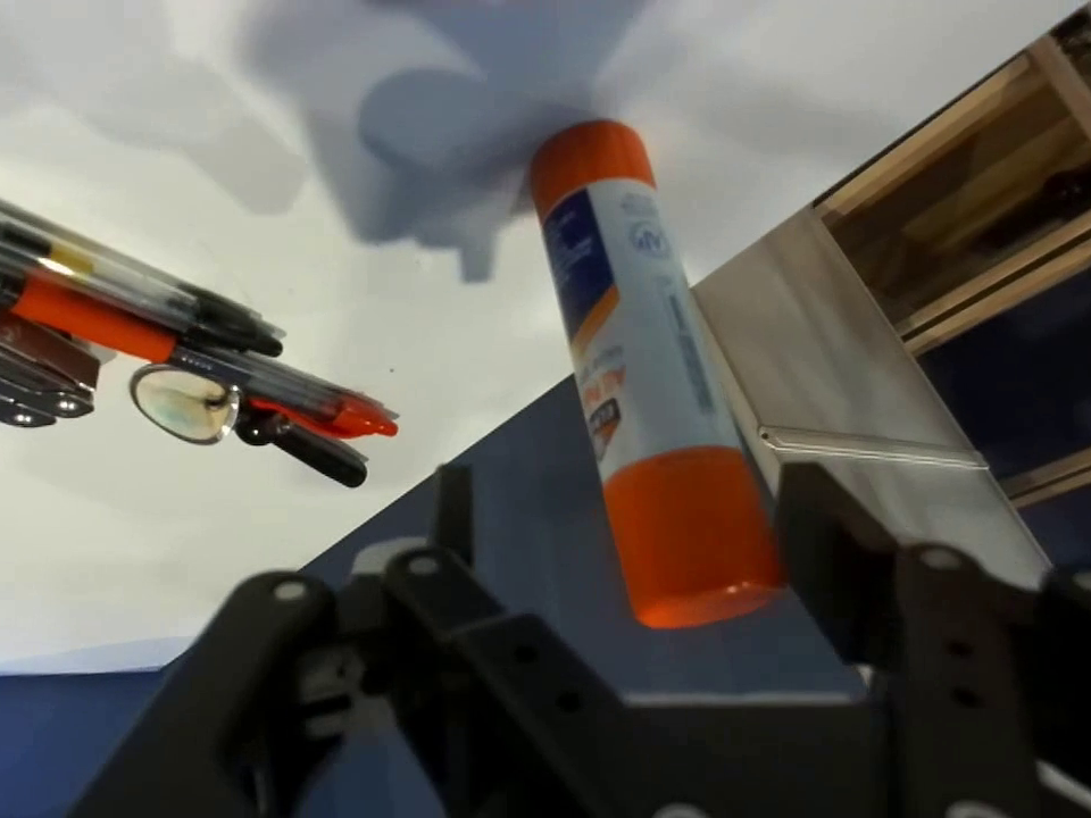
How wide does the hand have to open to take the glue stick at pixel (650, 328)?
roughly 0.027 m
